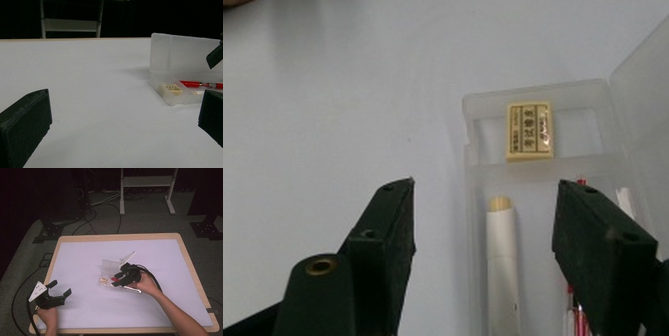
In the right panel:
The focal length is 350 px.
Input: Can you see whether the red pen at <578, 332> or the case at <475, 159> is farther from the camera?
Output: The case
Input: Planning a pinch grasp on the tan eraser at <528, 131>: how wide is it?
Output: Around 2.0 cm
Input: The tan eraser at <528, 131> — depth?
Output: Around 17.1 cm
